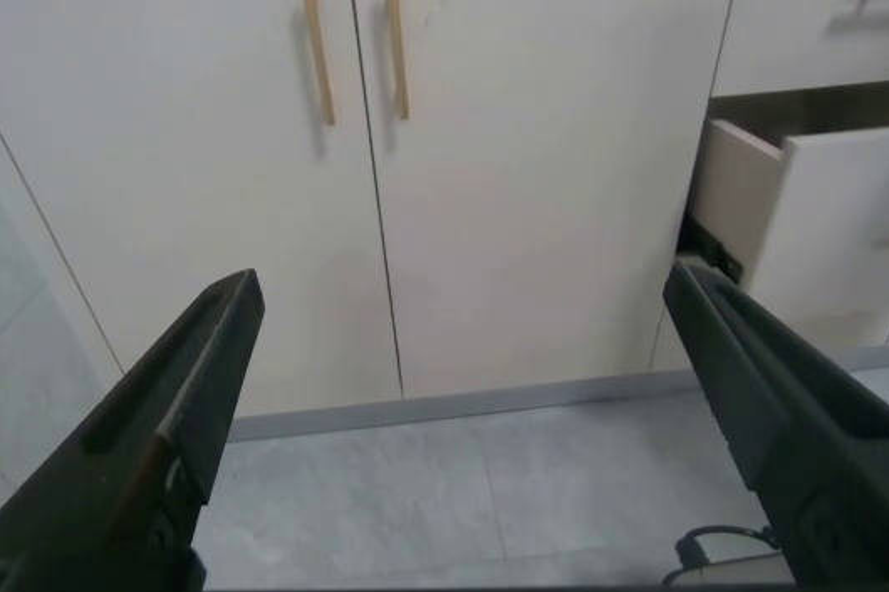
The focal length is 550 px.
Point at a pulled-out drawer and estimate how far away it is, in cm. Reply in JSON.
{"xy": [827, 203], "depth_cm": 59.9}
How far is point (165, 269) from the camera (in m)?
0.711
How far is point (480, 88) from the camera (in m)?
0.628
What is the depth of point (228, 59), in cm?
57.7
